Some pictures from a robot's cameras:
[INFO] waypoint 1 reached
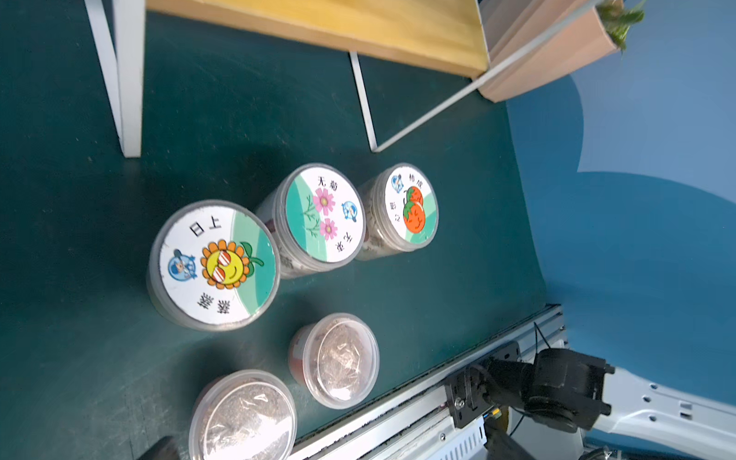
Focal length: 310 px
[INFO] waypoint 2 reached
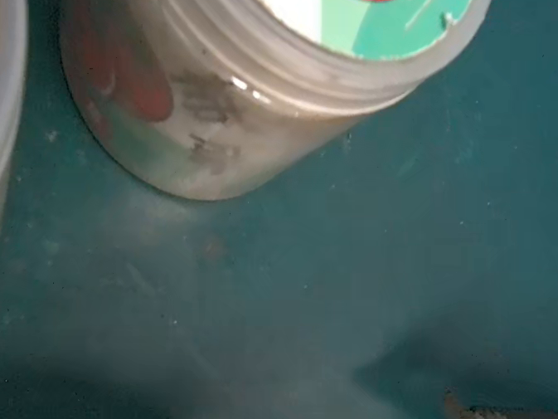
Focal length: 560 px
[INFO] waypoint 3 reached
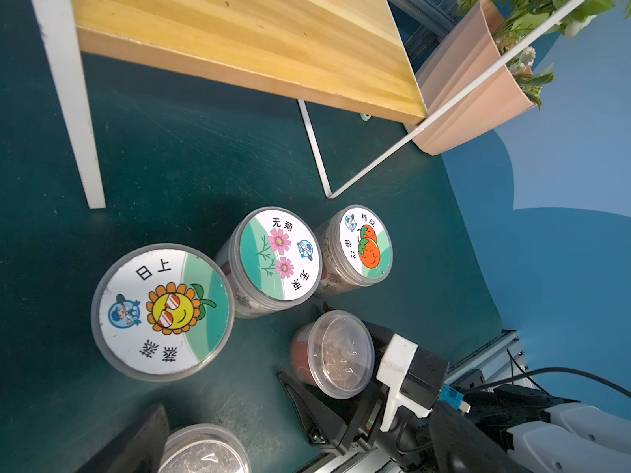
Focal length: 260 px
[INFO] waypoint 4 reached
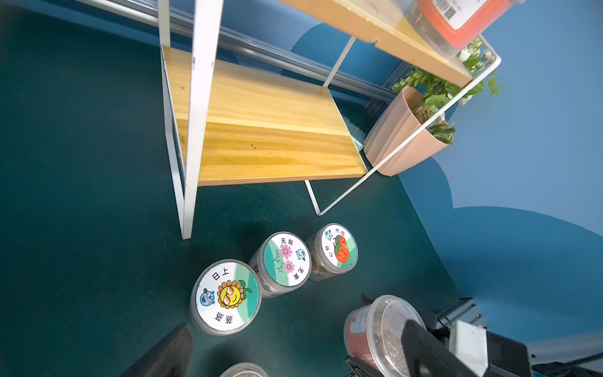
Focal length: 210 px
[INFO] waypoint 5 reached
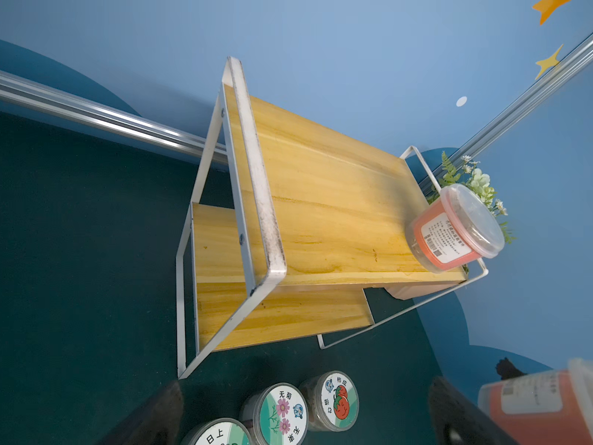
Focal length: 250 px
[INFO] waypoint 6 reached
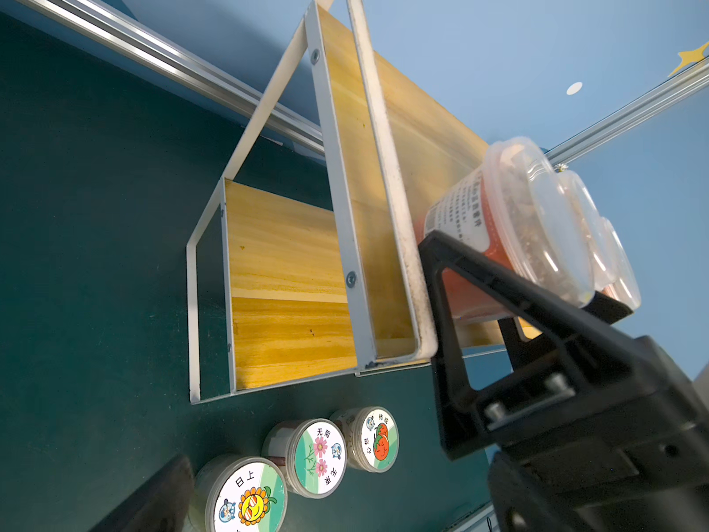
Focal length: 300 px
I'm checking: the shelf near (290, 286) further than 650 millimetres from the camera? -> no
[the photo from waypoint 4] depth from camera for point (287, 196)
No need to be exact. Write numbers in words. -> four hundred sixty-five millimetres
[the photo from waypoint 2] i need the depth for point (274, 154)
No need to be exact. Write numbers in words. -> one hundred forty-seven millimetres
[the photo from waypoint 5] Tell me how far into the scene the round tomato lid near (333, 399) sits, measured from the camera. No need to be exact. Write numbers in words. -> three hundred eighty-six millimetres
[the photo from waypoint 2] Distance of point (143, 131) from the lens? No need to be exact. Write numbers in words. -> one hundred fifty-one millimetres
